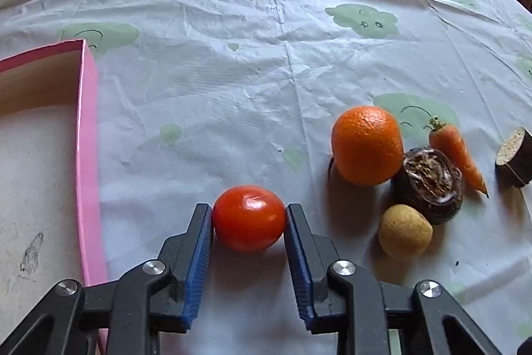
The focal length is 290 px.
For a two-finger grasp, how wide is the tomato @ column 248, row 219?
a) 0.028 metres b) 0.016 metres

a

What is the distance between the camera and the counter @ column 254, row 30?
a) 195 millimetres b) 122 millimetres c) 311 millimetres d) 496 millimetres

a

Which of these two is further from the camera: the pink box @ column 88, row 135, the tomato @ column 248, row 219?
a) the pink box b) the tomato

a

